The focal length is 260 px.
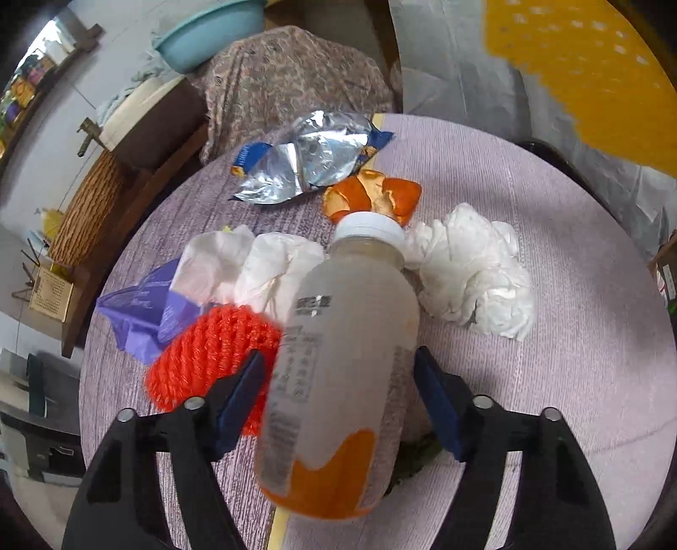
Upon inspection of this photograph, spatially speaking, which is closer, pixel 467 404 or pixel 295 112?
pixel 467 404

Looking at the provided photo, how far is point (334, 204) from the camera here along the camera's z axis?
0.530 feet

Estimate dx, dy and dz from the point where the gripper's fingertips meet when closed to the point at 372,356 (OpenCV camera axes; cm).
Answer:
(1.2, -1.0, -4.3)

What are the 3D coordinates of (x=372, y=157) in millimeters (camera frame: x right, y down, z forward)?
(28, -110, 204)

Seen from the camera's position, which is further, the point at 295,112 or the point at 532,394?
the point at 295,112

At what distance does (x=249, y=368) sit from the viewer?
9.4cm

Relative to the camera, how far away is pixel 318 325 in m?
0.093

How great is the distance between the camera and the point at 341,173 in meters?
0.187

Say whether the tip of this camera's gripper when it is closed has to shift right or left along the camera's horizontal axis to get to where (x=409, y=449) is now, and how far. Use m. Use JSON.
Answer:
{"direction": "right", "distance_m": 0.036}

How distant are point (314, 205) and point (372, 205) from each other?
6.1 cm

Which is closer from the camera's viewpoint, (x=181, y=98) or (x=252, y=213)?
(x=252, y=213)

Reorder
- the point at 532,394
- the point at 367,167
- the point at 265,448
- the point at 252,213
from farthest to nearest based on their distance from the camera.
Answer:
the point at 252,213 > the point at 367,167 > the point at 532,394 > the point at 265,448

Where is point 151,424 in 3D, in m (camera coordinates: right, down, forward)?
(-0.064, 0.048, 0.063)

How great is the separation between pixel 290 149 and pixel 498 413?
197 mm

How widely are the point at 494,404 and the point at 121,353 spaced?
14.33 inches

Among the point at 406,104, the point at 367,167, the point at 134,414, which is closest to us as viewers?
the point at 134,414

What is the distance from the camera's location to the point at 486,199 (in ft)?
0.513

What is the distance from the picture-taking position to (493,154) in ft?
0.550

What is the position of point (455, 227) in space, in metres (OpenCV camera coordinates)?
(0.057, -0.028, 0.117)

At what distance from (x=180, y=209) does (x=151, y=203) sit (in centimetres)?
29.0

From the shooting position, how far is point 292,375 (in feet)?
0.288

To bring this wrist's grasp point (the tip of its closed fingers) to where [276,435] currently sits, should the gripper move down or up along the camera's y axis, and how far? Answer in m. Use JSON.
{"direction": "down", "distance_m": 0.019}

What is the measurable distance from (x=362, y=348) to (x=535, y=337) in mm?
106

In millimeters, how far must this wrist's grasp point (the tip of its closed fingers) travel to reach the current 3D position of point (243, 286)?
61

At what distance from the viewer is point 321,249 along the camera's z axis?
0.530ft

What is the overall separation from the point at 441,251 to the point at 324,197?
0.281ft

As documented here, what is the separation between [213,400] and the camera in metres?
0.075
